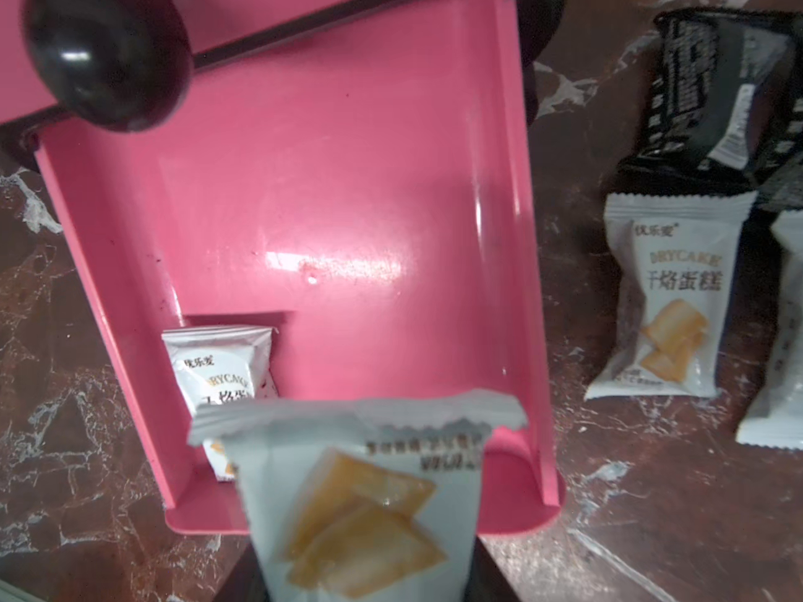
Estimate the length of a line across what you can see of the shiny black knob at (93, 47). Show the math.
Actual size: about 2.9 cm
Edges: (38, 75), (175, 7)
Size in pixels = sqrt((175 - 38)^2 + (75 - 7)^2) = 153 px
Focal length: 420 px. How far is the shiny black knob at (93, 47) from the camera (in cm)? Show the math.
Depth = focal length * actual size / size in pixels = 420 * 2.9 / 153 = 8.0 cm
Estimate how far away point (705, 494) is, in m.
0.186
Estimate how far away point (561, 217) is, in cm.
20.4
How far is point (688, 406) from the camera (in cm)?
18.8
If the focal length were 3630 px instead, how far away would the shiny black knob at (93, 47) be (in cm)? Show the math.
Depth = focal length * actual size / size in pixels = 3630 * 2.9 / 153 = 68.8 cm
